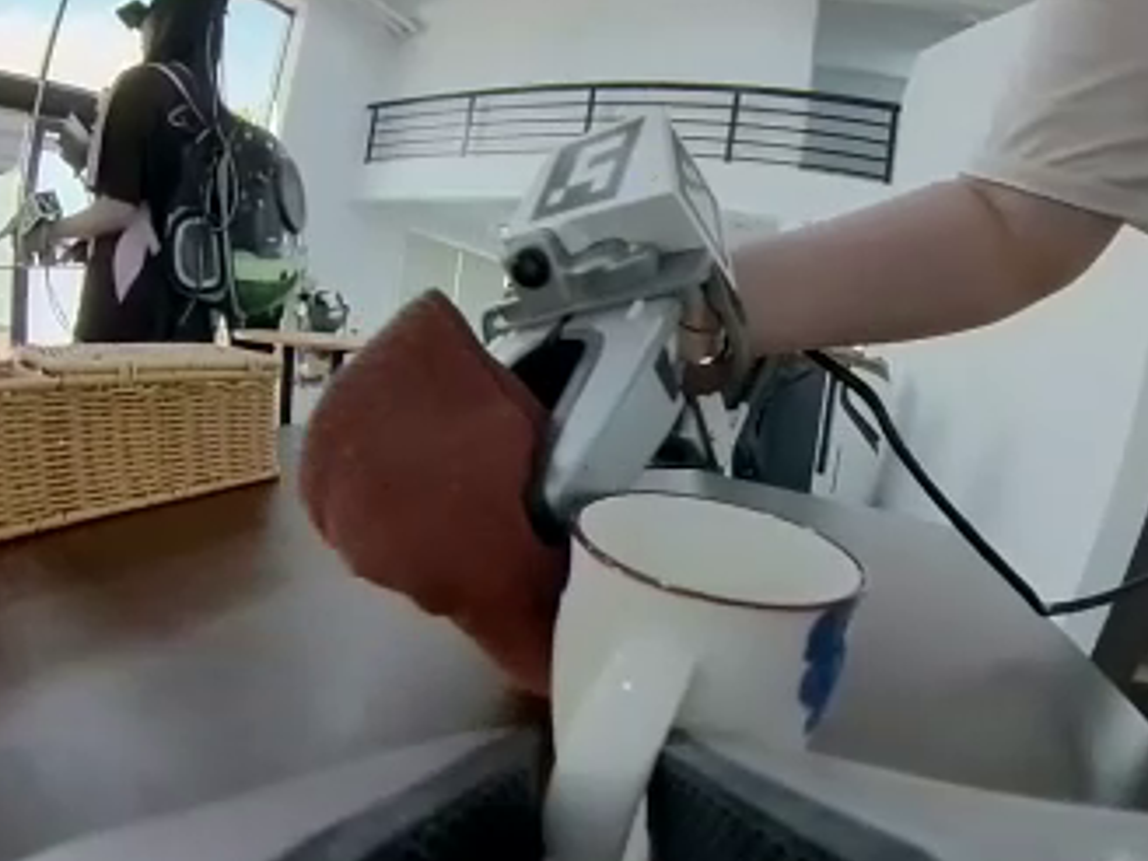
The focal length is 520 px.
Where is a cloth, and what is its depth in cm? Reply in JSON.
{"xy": [421, 449], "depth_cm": 13.8}
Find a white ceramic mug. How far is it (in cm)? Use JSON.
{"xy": [701, 610], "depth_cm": 10.8}
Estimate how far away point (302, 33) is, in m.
4.61
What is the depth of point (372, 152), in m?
5.99
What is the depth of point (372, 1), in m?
4.80
